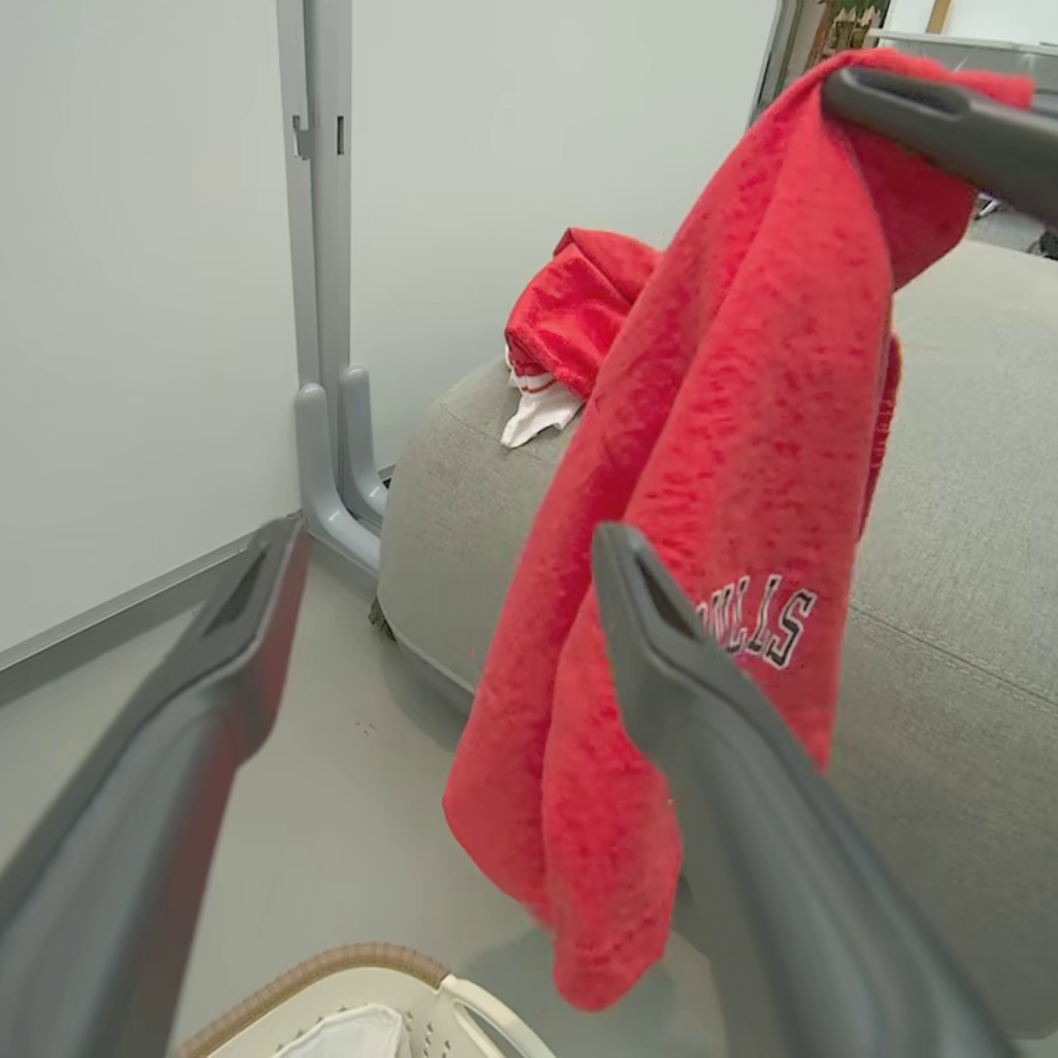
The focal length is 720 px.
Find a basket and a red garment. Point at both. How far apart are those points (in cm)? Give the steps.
Basket: pixel (437, 1023), depth ≈ 39.1 cm
Red garment: pixel (725, 453), depth ≈ 16.9 cm
Difference in the image plane ≈ 31.0 cm
Depth difference = 39.1 - 16.9 = 22.2 cm
Total distance = √(difference in the image plane² + depth difference²) = √(31.0² + 22.2²) = 38.1 cm
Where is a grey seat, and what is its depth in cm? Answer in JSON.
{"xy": [1045, 692], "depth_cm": 34.5}
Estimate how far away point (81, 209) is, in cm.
54.9
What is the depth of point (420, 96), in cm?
74.4
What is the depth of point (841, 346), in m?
0.164
